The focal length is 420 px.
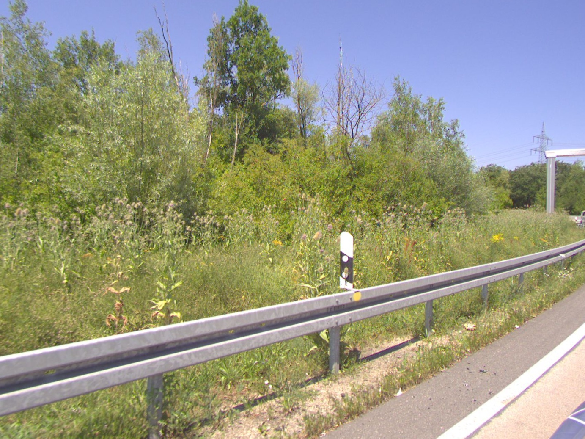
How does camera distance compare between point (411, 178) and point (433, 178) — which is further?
point (411, 178)

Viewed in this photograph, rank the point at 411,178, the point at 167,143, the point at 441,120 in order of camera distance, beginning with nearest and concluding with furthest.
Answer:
the point at 167,143 → the point at 411,178 → the point at 441,120

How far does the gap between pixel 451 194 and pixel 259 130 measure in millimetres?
11830

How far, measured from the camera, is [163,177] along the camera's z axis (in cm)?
1003

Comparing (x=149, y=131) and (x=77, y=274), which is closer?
(x=77, y=274)

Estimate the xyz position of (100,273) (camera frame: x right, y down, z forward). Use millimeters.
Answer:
(-2816, 762, 5892)

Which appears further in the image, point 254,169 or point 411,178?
point 411,178

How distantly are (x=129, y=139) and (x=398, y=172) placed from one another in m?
17.0

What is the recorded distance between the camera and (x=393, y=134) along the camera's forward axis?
109ft

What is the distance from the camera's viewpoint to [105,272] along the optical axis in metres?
5.92

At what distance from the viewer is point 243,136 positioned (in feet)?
68.1

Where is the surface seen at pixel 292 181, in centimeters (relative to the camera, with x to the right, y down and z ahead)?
(-3, -162, 1885)

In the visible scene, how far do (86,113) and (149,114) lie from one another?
1634 mm

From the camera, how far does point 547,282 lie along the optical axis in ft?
28.5

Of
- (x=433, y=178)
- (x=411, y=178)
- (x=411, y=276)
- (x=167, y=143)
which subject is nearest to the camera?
(x=411, y=276)

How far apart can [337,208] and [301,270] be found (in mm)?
12761

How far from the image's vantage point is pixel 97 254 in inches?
285

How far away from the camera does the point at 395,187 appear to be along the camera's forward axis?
79.5 feet

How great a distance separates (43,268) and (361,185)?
18324mm

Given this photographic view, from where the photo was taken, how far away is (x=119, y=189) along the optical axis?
964 centimetres

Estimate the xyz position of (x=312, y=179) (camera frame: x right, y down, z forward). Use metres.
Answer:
(0.86, -1.74, 19.14)

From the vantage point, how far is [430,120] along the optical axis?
111 ft

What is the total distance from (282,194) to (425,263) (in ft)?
25.3
